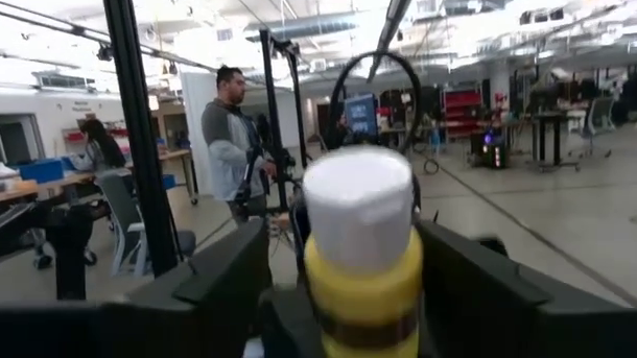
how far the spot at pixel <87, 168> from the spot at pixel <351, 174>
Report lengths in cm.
438.1
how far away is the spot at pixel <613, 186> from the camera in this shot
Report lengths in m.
4.421
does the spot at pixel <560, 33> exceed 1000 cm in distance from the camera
no
